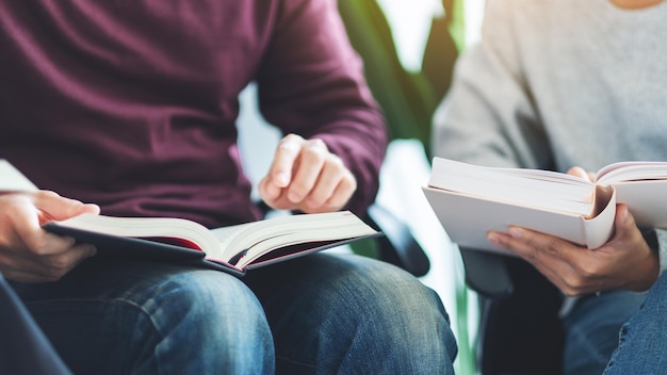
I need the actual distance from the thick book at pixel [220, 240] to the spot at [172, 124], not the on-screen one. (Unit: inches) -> About 9.2 in apart.
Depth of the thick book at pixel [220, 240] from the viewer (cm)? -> Estimated at 104.5 cm.
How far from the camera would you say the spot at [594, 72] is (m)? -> 1.327 m, roughly.
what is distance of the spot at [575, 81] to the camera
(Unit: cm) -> Looks like 134.1 cm.
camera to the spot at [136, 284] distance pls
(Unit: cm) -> About 100.0 cm.
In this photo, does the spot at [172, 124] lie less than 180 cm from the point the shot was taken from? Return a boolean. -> true
